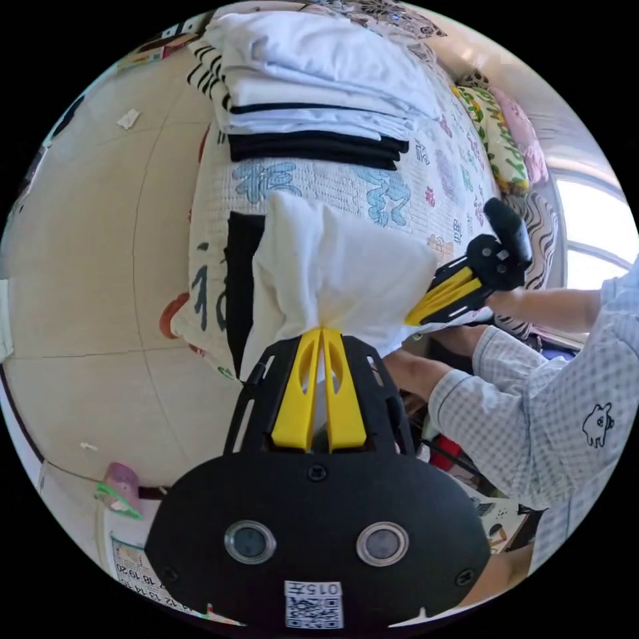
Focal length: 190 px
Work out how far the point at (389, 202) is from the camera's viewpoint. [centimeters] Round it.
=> 26 centimeters
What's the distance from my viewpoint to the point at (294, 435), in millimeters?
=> 62 millimeters
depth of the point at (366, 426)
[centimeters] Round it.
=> 6 centimeters
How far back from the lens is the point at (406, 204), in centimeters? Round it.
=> 28 centimeters
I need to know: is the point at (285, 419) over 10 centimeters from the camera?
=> no
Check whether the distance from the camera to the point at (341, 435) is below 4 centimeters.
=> no
